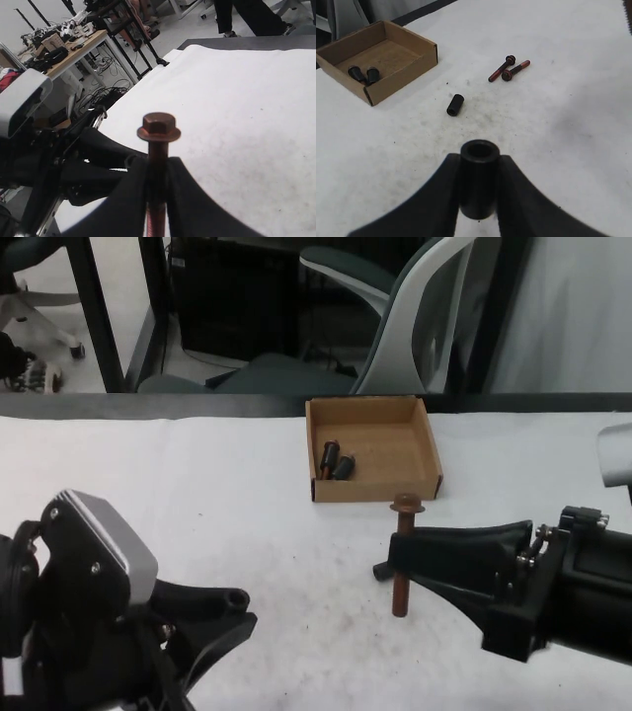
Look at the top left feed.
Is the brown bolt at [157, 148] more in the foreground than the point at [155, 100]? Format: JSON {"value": true}
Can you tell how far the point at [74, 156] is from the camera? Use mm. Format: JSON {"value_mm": 256}
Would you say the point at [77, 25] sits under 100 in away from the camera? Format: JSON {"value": true}
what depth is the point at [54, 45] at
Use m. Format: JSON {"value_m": 1.853}
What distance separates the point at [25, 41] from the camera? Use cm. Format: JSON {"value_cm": 366.0}
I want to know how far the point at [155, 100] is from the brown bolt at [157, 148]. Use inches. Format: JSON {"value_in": 22.1}
